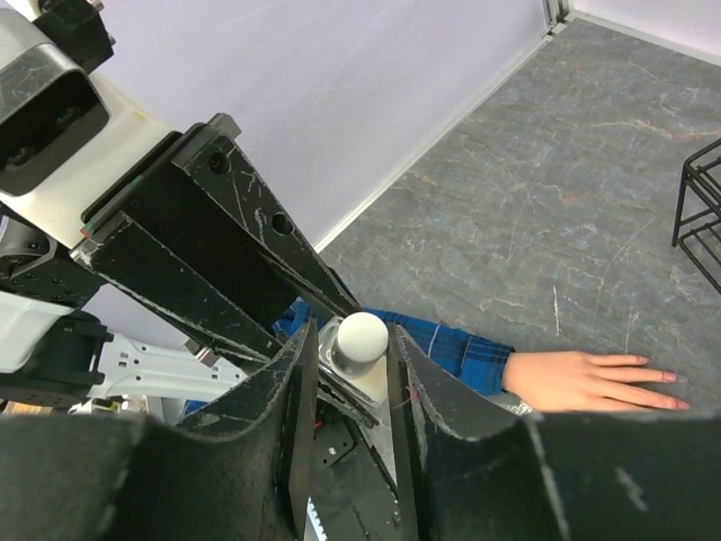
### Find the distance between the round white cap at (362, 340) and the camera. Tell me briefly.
Maybe 5.2 inches.

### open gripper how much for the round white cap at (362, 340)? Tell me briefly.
It's about 0.6 inches across.

